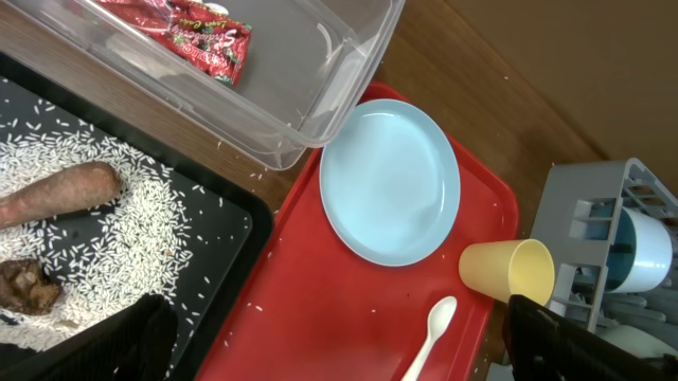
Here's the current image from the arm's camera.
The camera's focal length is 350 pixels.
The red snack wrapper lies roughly 285 mm from the fingertips.
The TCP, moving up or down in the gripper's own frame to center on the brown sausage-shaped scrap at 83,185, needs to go 32 mm down.
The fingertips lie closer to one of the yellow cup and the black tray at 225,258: the black tray.
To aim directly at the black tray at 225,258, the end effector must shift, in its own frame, down.
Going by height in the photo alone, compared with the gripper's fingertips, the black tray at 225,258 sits higher.
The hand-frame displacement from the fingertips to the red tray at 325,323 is 14 mm to the left, 203 mm down and 185 mm forward.
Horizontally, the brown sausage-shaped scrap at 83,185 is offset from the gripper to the left.
